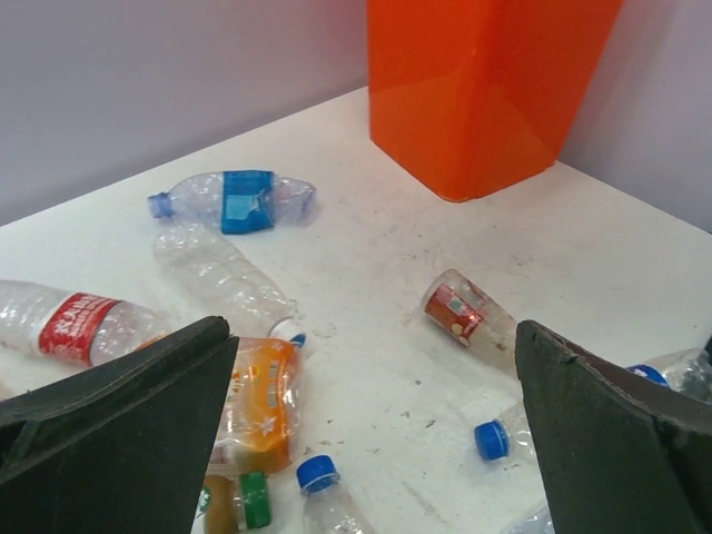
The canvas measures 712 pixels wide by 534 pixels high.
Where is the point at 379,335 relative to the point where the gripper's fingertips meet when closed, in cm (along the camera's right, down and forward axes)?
(2.1, 5.4, 36.0)

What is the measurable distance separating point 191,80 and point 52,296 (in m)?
0.374

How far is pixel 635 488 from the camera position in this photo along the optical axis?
73mm

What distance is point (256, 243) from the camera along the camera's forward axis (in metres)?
0.608

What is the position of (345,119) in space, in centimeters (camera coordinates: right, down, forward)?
(-1.7, -25.4, 83.6)

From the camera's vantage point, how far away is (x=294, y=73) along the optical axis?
82.1 cm

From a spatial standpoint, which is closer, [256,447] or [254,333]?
[256,447]

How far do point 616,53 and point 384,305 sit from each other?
508 millimetres

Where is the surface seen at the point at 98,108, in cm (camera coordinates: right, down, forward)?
(-32.8, -20.2, 63.6)

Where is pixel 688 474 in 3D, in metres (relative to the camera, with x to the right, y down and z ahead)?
(0.044, 0.027, 0.059)

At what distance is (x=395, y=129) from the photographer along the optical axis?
2.343 feet

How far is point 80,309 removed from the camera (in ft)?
1.508

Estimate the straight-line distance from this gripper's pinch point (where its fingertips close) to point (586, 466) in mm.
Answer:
74

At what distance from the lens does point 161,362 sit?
0.349 ft

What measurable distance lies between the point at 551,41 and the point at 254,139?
45.8 cm

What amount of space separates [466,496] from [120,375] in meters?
0.367

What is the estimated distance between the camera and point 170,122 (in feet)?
2.342

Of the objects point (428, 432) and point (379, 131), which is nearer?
point (428, 432)

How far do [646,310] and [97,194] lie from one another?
714mm

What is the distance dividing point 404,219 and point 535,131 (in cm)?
22.2

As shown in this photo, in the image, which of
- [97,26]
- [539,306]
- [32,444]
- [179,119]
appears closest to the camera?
[32,444]

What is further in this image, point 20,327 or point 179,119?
point 179,119

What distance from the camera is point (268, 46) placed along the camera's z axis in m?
0.757

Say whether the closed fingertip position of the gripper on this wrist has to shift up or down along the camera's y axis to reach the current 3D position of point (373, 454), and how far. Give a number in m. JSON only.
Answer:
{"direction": "down", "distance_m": 0.145}

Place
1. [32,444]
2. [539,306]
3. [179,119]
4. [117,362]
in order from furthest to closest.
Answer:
1. [179,119]
2. [539,306]
3. [117,362]
4. [32,444]

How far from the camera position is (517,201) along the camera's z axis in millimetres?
683

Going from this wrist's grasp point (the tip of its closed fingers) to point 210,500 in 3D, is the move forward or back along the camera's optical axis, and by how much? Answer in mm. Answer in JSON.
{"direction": "forward", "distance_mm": 193}
